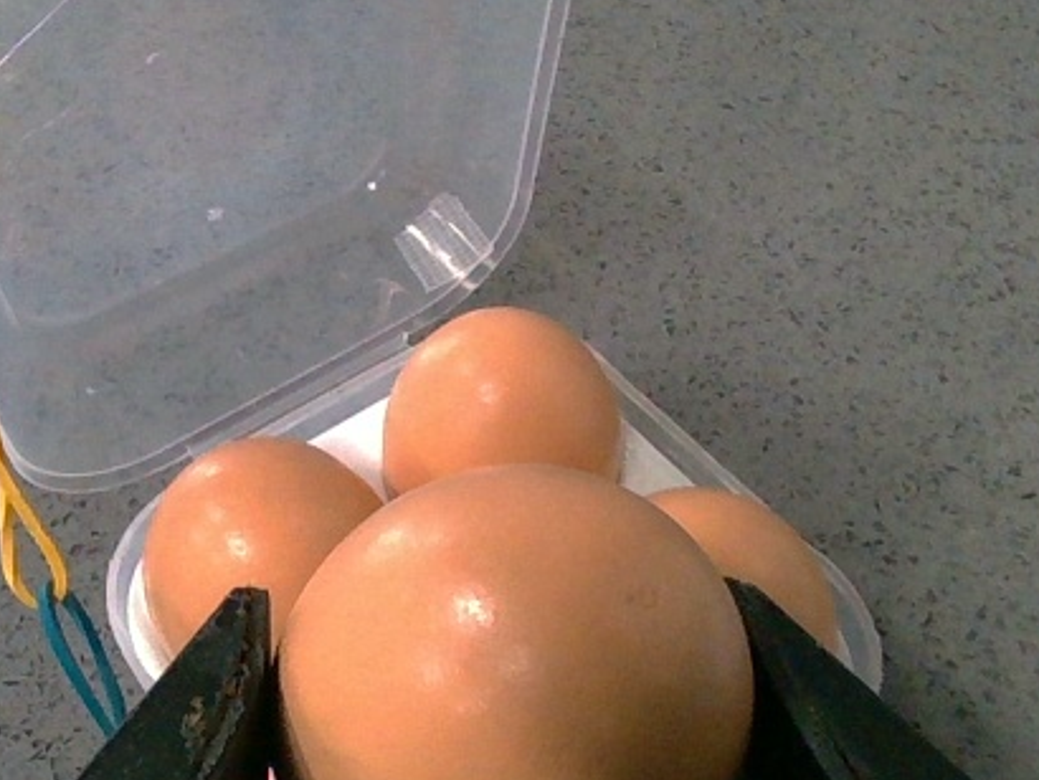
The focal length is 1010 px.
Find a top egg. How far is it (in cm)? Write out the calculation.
Pixel: (503, 388)
Endpoints: (388, 404), (611, 388)
Size in the image = sqrt((611 - 388)^2 + (404 - 388)^2) = 224 px
True size: about 3.8 cm
Depth = focal length * true size / size in the image = 1010 * 3.8 / 224 = 17.1 cm
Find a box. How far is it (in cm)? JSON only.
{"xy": [36, 102], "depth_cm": 13.9}
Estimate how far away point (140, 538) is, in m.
0.169
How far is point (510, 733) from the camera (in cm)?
7.5
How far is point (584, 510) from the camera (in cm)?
8.5
